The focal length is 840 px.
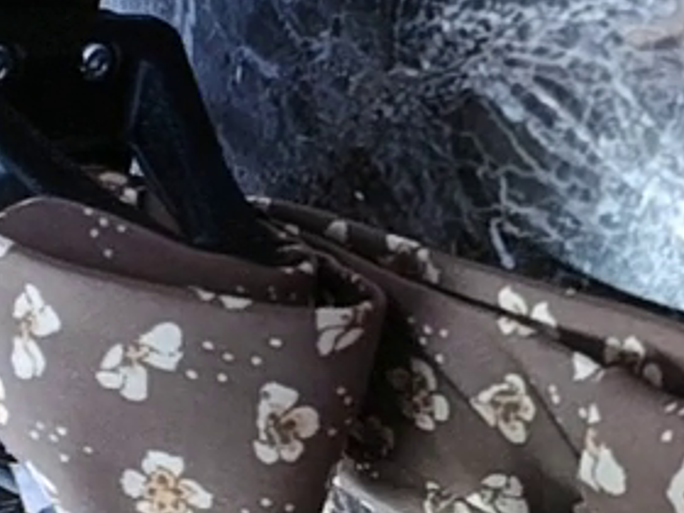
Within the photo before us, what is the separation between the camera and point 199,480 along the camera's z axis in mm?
101

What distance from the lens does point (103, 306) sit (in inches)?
3.69

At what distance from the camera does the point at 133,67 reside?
5.07 inches

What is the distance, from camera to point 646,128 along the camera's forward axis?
83 millimetres

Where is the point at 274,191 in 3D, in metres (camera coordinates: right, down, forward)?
(-0.013, -0.013, 0.165)

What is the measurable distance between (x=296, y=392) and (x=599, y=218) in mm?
40

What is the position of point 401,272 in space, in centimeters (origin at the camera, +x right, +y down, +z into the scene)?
(0.8, 0.2, 11.6)

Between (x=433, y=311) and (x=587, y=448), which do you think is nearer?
(x=587, y=448)

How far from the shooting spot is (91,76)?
5.07 inches

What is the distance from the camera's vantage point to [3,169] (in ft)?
0.339

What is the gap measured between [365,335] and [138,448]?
0.031 metres

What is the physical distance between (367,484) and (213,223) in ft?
0.157

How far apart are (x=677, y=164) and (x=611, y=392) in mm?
25

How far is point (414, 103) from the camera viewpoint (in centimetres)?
11.9

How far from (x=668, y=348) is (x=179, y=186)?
73mm

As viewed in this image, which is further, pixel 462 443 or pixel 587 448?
pixel 462 443

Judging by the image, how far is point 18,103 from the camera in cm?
12.3

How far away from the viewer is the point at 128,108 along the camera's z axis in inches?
5.20

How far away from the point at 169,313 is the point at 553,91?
2.02 inches

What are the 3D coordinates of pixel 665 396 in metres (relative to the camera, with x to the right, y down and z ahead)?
(0.032, 0.015, 0.079)
